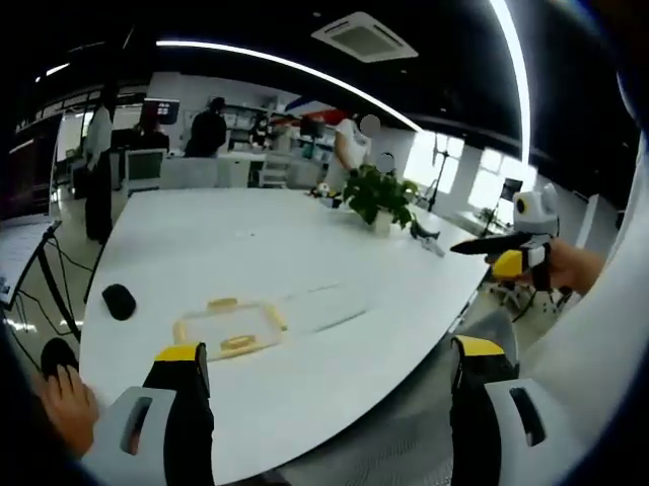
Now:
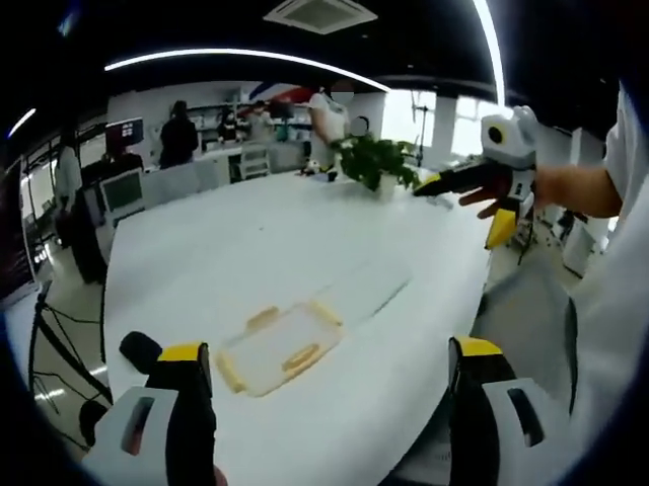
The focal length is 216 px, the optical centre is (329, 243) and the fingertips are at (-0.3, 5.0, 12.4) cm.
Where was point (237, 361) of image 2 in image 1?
[190, 331]
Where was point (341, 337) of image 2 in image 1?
[282, 340]
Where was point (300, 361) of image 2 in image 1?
[237, 346]
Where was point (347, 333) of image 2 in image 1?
[289, 338]
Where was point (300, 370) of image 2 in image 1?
[237, 353]
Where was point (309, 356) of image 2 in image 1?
[246, 345]
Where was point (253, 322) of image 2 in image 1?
[213, 305]
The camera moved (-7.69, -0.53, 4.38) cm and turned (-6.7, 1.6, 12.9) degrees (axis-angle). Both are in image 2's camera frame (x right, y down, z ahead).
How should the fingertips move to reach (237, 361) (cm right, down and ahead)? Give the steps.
Match in image 1: (190, 331)
Lens distortion: too large to triangulate
Estimated depth: about 26.6 cm
Right of the camera: about -13.7 cm
Down from the camera: about 17.6 cm
Offset = (right, down, depth) - fingertips = (-13.7, 17.6, 26.6) - (-0.3, 5.0, 12.4) = (-13.4, 12.6, 14.2) cm
Between the fingers? no
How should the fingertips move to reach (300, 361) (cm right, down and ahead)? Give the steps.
Match in image 1: (237, 346)
Lens distortion: too large to triangulate
Estimated depth: about 26.3 cm
Right of the camera: about -4.0 cm
Down from the camera: about 16.3 cm
Offset = (right, down, depth) - fingertips = (-4.0, 16.3, 26.3) - (-0.3, 5.0, 12.4) = (-3.7, 11.3, 13.9) cm
Between the fingers? no
